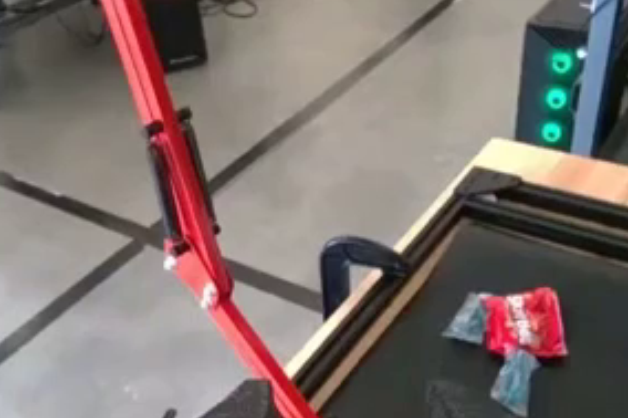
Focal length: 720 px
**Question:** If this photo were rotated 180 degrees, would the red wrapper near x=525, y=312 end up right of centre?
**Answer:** no

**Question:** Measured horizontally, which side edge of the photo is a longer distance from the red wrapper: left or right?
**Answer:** left

